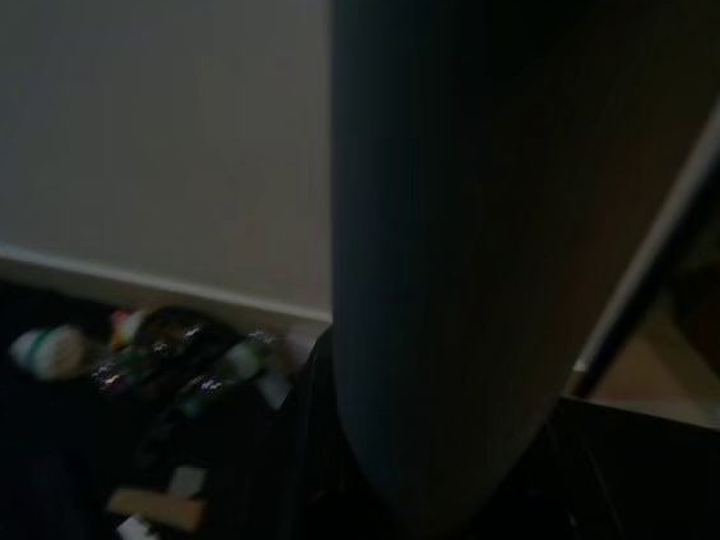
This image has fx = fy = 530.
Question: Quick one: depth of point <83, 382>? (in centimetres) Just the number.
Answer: 75.8

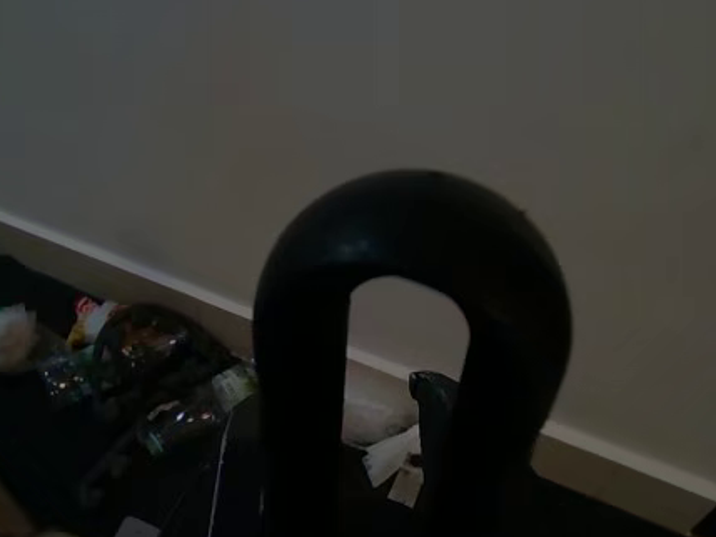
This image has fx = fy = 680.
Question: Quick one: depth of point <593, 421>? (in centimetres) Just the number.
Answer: 63.1

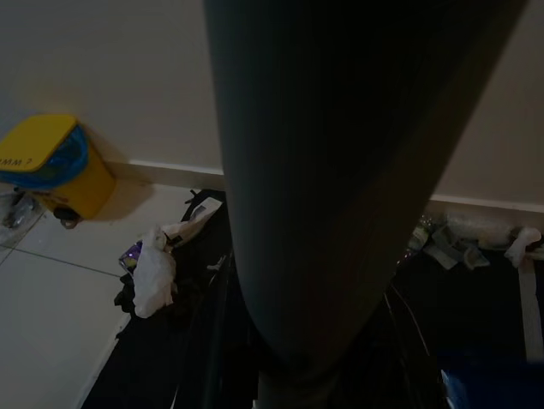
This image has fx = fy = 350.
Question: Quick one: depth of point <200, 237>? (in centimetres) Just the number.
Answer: 84.1

